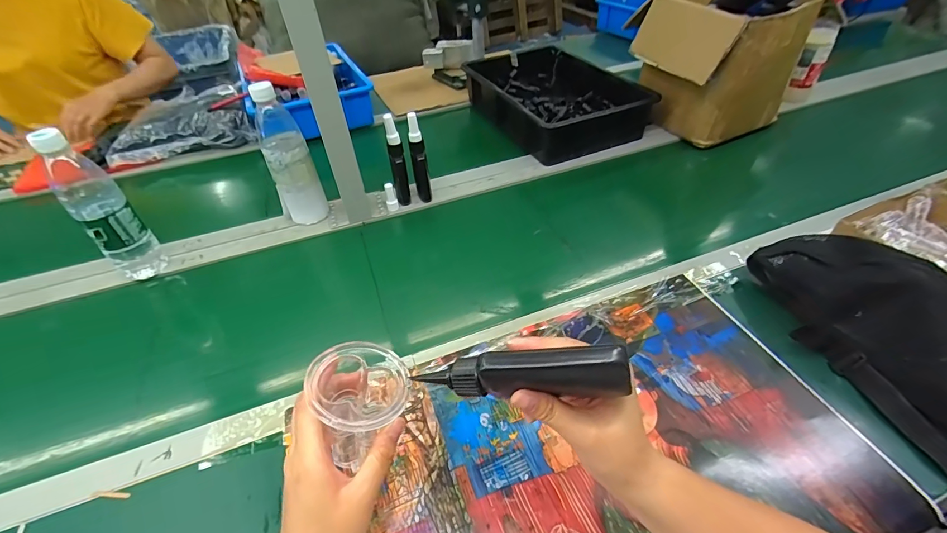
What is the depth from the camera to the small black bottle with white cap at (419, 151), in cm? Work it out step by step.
Edges: (412, 111), (425, 202)
True span across the view: about 15.9 cm
Span in the image = sqrt((425 - 412)^2 + (202 - 111)^2) = 92 px
Focal length: about 420 px
Distance from the camera = focal length * true span / span in the image = 420 * 15.9 / 92 = 72.6 cm
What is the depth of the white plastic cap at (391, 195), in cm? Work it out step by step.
Edges: (386, 182), (394, 211)
True span across the view: about 5.3 cm
Span in the image = sqrt((394 - 386)^2 + (211 - 182)^2) = 30 px
Distance from the camera = focal length * true span / span in the image = 420 * 5.3 / 30 = 74.2 cm
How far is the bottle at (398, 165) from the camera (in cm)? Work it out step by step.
Edges: (388, 113), (405, 206)
True span across the view: about 16.1 cm
Span in the image = sqrt((405 - 388)^2 + (206 - 113)^2) = 95 px
Distance from the camera = focal length * true span / span in the image = 420 * 16.1 / 95 = 71.2 cm
